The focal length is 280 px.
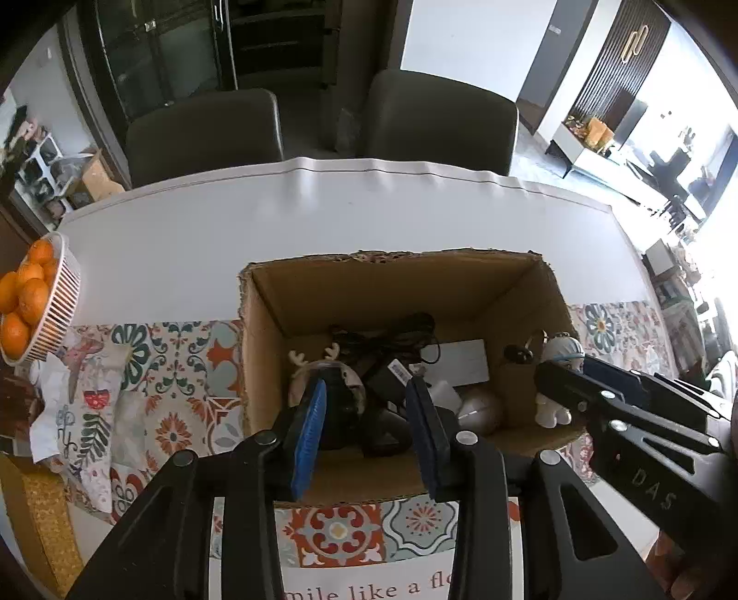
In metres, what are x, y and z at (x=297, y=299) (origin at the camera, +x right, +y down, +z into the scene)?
(-0.055, -0.011, 0.223)

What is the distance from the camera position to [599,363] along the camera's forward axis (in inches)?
4.74

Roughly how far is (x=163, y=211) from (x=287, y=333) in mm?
345

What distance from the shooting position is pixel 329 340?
0.990 feet

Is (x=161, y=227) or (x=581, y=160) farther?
(x=581, y=160)

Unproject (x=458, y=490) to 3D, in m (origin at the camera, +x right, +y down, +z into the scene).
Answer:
(0.026, 0.049, 0.065)

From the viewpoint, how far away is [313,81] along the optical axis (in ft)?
6.516

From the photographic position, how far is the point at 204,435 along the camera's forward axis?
0.259 m

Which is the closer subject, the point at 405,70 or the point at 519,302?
the point at 519,302

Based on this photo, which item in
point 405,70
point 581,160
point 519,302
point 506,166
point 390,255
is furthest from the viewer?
point 581,160

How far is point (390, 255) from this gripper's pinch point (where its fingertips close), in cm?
9.4

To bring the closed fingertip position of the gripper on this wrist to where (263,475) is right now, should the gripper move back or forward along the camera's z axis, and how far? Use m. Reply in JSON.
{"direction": "back", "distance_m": 0.071}

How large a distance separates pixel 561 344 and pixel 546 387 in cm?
2.5

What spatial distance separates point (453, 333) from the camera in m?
0.319

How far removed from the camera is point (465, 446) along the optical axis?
0.074 m

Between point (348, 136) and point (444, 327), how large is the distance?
1.364 metres

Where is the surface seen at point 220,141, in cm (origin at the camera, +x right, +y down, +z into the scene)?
(-27.4, -32.7, 41.2)

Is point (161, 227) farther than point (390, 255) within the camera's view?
Yes

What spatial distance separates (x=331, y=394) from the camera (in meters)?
0.242

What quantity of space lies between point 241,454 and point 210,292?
0.319m

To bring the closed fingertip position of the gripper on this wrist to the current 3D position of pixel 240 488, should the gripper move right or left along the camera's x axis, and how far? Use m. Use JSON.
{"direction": "left", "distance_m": 0.029}

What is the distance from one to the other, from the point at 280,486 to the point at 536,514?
0.225ft

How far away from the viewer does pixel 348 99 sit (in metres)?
1.156

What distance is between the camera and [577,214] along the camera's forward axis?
48.4 centimetres

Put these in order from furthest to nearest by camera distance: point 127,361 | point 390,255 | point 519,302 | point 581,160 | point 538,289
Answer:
point 581,160 → point 127,361 → point 519,302 → point 538,289 → point 390,255

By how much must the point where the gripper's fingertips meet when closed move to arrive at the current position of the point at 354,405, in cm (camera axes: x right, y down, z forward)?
(-1.0, 4.7, 11.6)

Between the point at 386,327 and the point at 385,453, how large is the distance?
0.132 meters
